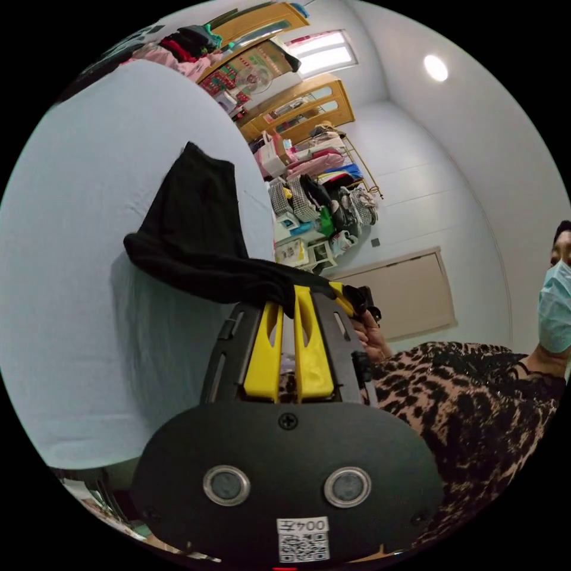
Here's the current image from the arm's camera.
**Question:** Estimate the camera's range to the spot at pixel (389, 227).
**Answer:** Around 73.7 inches

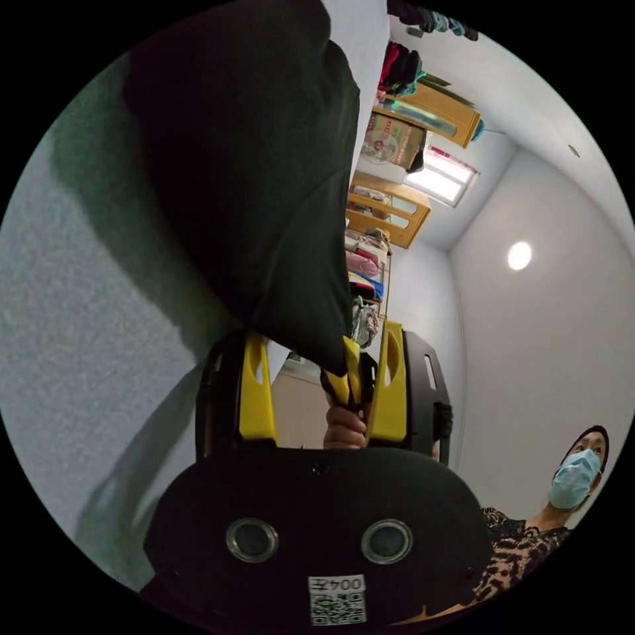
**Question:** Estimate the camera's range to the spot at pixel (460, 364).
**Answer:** Around 91.7 inches

